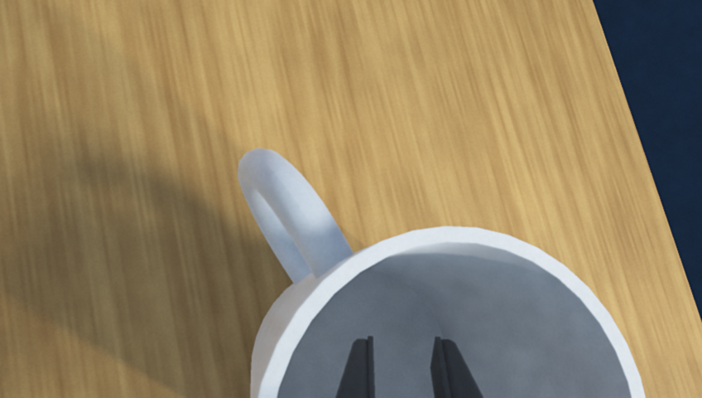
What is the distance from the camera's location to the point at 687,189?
58.4cm

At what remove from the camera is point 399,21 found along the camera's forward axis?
0.211 m

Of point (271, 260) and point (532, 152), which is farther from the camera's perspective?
point (532, 152)

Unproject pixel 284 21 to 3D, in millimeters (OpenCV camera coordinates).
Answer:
(-28, -74, 199)

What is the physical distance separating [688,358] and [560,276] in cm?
16.2

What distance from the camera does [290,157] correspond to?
0.188 m

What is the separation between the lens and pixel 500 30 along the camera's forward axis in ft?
0.724

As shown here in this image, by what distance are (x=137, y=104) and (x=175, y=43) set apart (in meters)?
0.029

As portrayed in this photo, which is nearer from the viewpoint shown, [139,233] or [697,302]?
[139,233]

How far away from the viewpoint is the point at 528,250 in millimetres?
94

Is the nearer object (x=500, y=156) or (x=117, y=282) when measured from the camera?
(x=117, y=282)

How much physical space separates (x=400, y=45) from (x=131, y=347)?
16.0 centimetres

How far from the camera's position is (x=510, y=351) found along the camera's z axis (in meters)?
0.135

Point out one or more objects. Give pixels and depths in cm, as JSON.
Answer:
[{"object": "mug", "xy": [419, 299], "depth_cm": 18.3}]

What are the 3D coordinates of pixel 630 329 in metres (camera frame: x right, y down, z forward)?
(0.120, 0.056, 0.204)

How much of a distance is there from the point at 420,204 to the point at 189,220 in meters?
0.091

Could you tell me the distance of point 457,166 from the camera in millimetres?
202

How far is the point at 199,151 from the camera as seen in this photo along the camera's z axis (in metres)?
0.182
